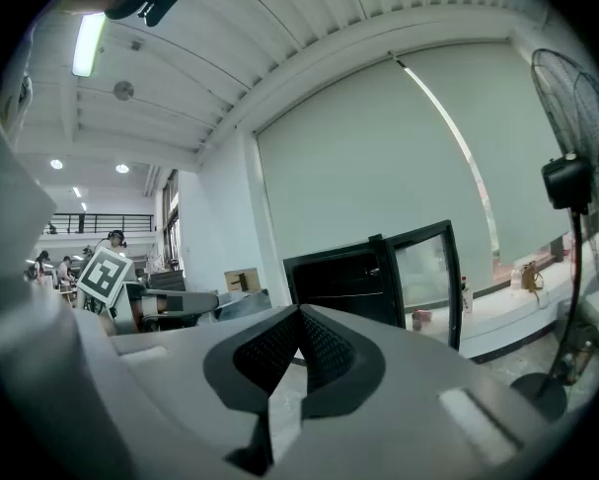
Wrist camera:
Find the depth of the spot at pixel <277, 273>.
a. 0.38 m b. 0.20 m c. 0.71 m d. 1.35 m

d. 1.35 m

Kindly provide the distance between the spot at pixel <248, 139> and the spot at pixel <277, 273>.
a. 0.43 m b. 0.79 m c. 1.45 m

c. 1.45 m

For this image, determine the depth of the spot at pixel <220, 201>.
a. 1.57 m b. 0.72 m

a. 1.57 m

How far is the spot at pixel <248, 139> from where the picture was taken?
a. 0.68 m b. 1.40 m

b. 1.40 m

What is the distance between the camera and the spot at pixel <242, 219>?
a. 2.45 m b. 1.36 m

b. 1.36 m

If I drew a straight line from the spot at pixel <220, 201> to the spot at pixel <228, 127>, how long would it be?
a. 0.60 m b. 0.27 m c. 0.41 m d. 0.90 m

d. 0.90 m

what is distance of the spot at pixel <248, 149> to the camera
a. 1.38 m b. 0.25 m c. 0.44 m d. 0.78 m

a. 1.38 m

